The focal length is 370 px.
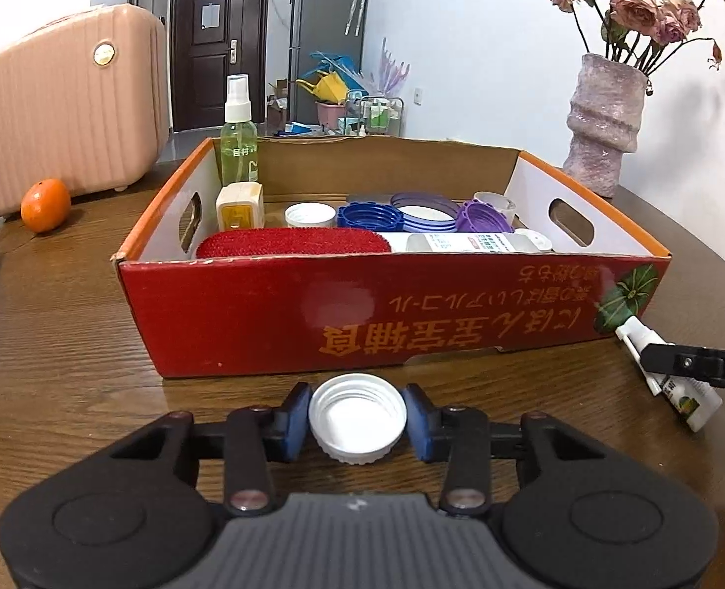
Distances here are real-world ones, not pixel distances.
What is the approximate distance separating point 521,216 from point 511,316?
0.226 meters

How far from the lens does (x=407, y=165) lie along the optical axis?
0.351m

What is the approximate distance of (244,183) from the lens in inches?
11.03

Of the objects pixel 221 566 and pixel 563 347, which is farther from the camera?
pixel 563 347

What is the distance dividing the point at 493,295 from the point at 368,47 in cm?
281.0

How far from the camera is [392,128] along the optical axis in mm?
1912

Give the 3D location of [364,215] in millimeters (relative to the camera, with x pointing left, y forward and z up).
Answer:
(-2, 293, 63)

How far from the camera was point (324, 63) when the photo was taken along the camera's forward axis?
2.257 m

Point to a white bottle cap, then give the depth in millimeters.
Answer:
[357,419], 148 millimeters

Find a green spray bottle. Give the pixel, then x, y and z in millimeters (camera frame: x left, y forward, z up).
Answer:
(239,139), at (102, 276, 129)

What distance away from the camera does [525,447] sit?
0.277 feet

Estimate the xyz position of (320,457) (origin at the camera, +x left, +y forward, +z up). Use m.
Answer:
(0.017, 0.144, -0.068)

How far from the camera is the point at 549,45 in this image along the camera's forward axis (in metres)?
0.786

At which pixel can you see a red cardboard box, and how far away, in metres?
(243, 317), 0.152 metres

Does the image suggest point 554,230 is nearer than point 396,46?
Yes

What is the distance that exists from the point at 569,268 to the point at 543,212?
18.8cm

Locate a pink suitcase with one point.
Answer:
(60,95)

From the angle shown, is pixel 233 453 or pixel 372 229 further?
pixel 372 229

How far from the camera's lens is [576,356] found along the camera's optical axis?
20.7 cm

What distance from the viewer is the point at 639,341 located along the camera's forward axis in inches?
7.78

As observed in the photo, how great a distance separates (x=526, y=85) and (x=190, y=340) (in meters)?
1.180
